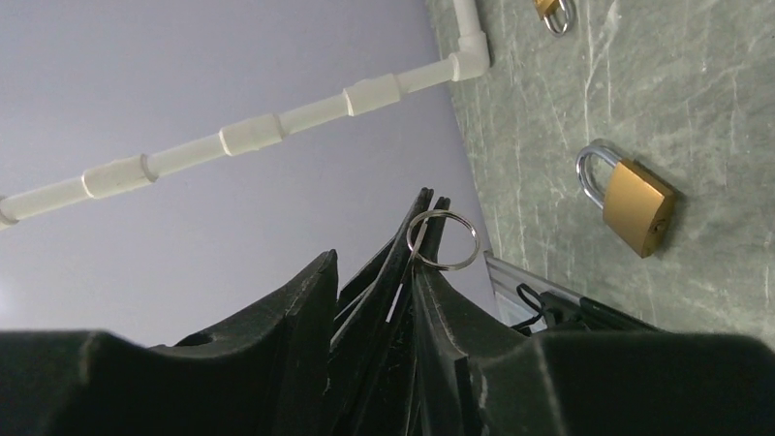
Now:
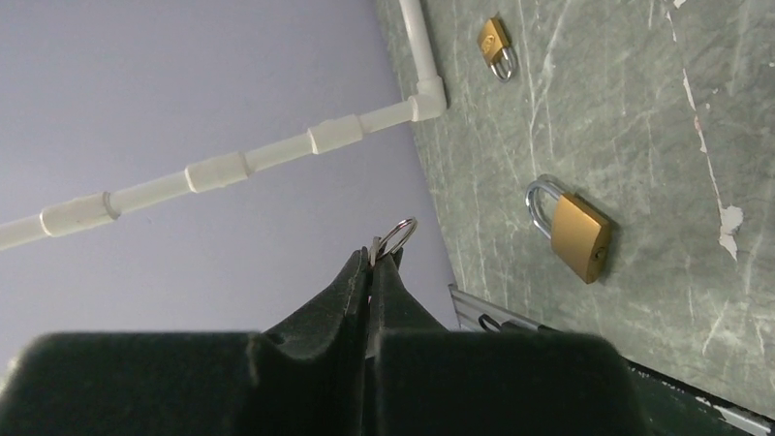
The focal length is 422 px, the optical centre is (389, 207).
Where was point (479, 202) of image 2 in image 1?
[521, 168]
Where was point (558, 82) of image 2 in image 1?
[624, 35]
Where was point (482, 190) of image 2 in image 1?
[526, 155]
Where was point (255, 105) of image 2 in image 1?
[287, 64]
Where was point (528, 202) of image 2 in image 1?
[578, 169]
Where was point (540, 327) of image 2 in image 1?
[582, 298]
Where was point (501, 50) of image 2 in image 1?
[557, 0]
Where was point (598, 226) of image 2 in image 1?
[661, 196]
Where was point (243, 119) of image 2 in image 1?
[276, 80]
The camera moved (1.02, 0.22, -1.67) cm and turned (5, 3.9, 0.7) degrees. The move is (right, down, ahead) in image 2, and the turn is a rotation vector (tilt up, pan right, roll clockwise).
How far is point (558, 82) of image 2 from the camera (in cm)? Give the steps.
In image 1: (624, 35)
Lens distortion: small
Corrected for the turn = (624, 35) rotated by (-5, -3.9, -0.7) degrees = (580, 79)
Shift in x = 580 − 558 = 22 px
Pixels from centre = 580 − 389 = 191 px
Depth = (focal length × move right − pixels from centre × move ahead) ÷ shift = (422 × 1.02 − 191 × (-1.67)) ÷ 22 = (430.44 − (-318.97)) ÷ 22 = 749.41 ÷ 22 = 34.1 cm
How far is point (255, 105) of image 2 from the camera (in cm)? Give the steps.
In image 1: (287, 64)
Lens distortion: small
Corrected for the turn = (287, 64) rotated by (-5, -3.9, -0.7) degrees = (258, 103)
Shift in x = 258 − 255 = 3 px, too small to triangulate
Estimated depth ≈ 69.0 cm
